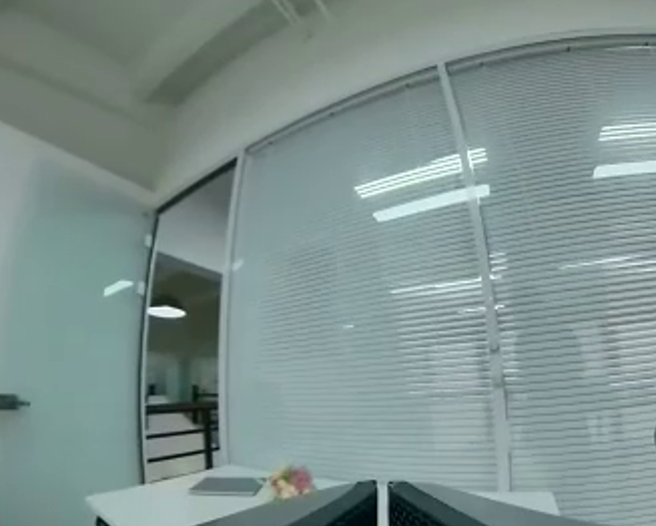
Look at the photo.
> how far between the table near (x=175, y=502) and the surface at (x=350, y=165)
1365 millimetres
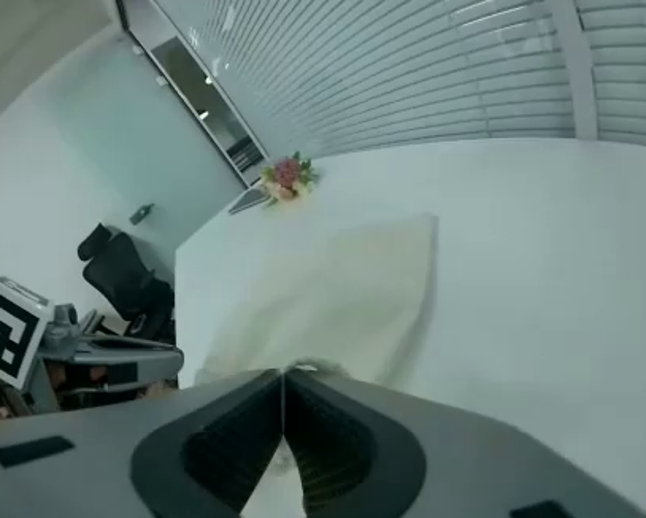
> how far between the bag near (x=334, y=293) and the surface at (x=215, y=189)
1920 millimetres
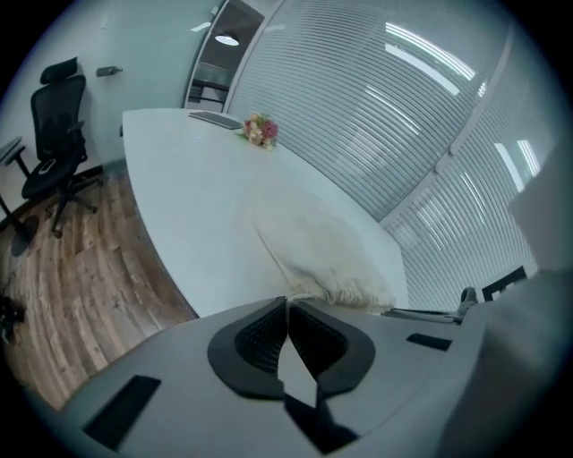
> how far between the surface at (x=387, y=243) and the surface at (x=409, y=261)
230 millimetres
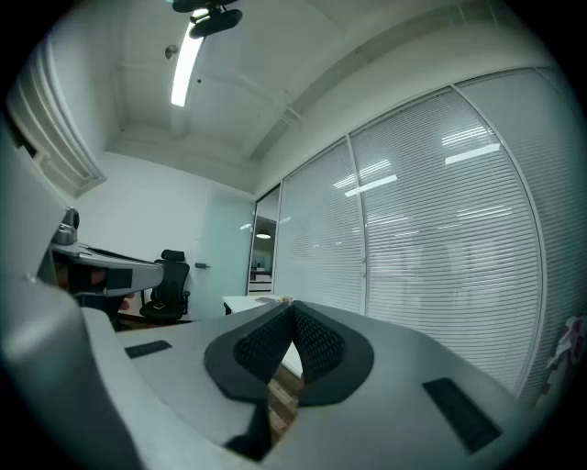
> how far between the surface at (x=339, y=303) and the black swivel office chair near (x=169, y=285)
2082 millimetres
